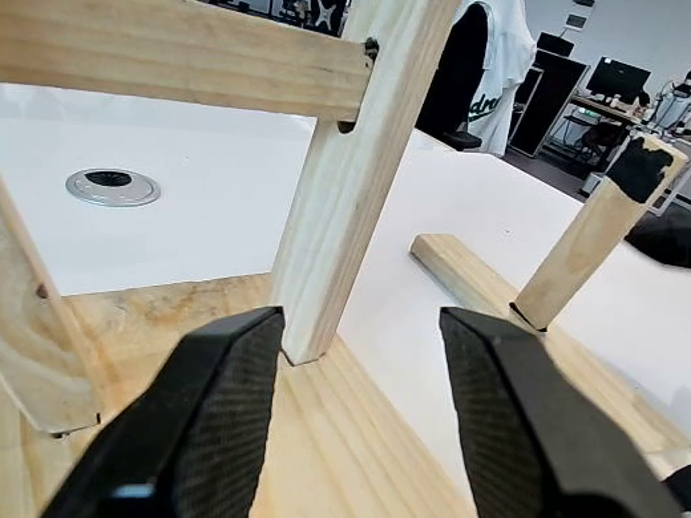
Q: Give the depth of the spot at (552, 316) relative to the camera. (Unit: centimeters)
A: 27 cm
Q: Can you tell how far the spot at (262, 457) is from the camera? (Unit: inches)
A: 3 in
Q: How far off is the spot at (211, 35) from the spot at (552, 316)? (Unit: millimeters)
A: 255 mm
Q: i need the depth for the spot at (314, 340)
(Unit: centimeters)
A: 17 cm
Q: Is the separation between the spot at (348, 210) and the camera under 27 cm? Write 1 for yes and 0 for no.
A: 1
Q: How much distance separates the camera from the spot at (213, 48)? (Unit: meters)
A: 0.12 m
